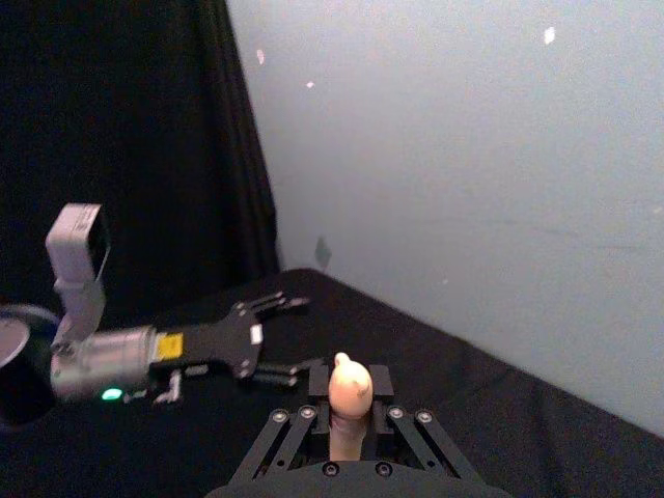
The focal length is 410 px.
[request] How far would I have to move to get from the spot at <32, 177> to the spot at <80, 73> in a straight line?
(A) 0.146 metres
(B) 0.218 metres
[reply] B
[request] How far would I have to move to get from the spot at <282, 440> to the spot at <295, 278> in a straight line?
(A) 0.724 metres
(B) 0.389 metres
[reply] A
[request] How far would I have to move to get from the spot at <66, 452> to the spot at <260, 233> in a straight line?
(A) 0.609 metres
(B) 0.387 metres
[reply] A
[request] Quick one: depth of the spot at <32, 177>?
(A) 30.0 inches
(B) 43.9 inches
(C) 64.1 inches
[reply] A
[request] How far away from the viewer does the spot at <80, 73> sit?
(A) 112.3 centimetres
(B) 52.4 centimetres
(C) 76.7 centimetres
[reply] C
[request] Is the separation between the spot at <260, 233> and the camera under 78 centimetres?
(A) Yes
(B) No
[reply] B
